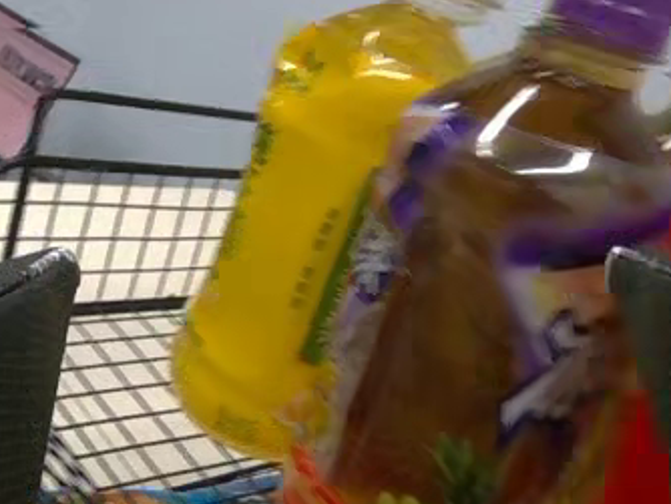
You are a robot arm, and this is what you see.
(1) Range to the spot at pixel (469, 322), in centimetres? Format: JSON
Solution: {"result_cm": 15.5}
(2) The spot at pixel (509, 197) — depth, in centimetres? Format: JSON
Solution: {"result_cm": 14.7}
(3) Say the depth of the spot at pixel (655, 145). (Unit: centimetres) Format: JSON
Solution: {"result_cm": 16.0}
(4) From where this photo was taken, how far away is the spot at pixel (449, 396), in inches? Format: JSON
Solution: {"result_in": 6.3}
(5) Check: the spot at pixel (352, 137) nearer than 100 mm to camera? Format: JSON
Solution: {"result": false}
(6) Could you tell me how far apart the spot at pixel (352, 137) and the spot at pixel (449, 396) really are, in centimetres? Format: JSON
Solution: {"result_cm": 8.4}
